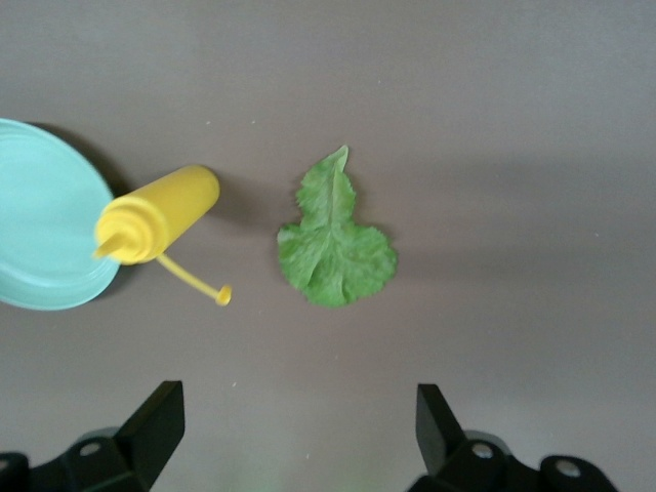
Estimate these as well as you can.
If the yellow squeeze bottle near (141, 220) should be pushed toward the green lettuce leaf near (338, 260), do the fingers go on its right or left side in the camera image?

Left.

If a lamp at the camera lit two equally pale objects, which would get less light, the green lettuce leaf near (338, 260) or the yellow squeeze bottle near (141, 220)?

The green lettuce leaf.

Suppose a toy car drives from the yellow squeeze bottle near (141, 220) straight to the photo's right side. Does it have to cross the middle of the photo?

Yes.

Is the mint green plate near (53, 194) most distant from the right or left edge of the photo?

Right.

